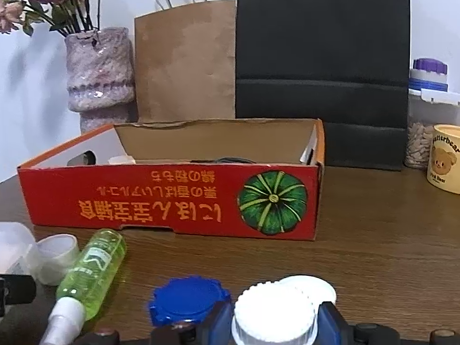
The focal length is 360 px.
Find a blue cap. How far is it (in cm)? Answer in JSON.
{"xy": [184, 299], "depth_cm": 21.5}
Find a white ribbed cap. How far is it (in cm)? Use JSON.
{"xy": [275, 319], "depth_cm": 13.9}
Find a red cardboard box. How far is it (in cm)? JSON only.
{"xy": [177, 185], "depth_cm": 30.2}
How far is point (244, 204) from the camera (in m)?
0.30
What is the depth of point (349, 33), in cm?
44.0
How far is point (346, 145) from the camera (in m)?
0.51
